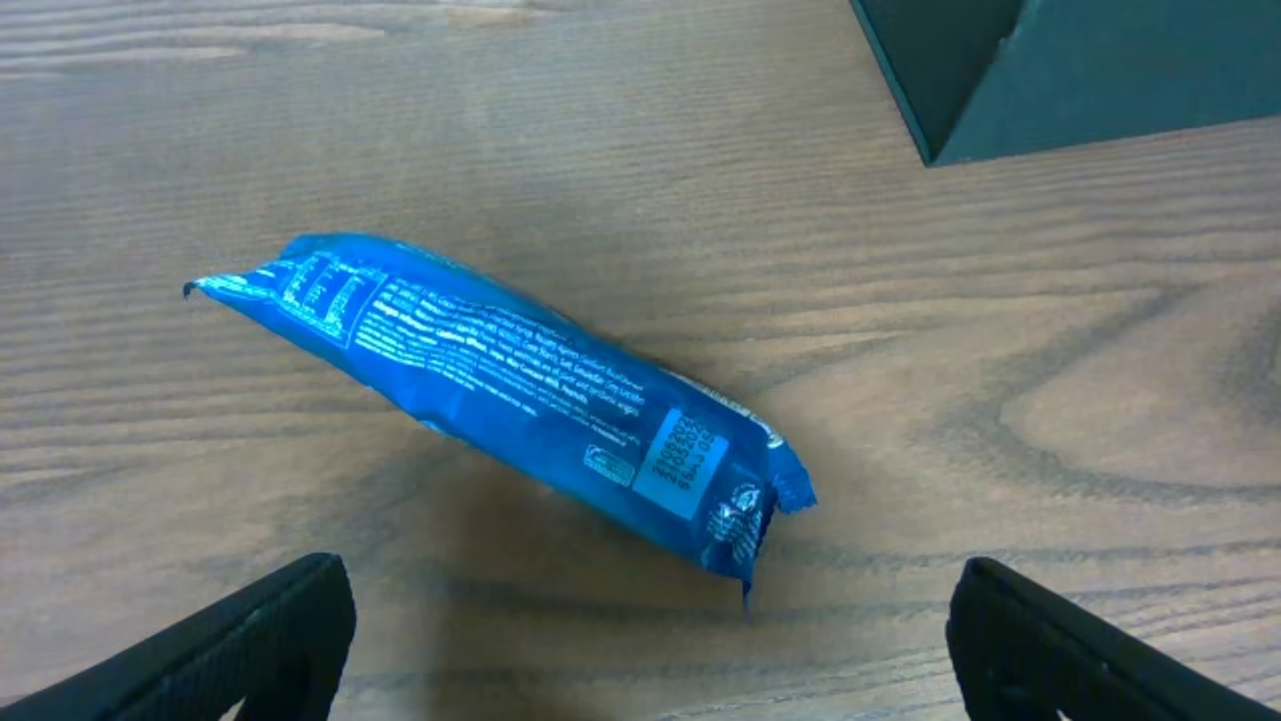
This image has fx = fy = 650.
How wide is the blue packet near <629, 437> from the gripper's point of view?
1. 2.2 centimeters
2. 17.7 centimeters
3. 4.4 centimeters
4. 8.8 centimeters
3
The blue packet near <629, 437>: how long?
1. 26.1 centimeters
2. 15.4 centimeters
2
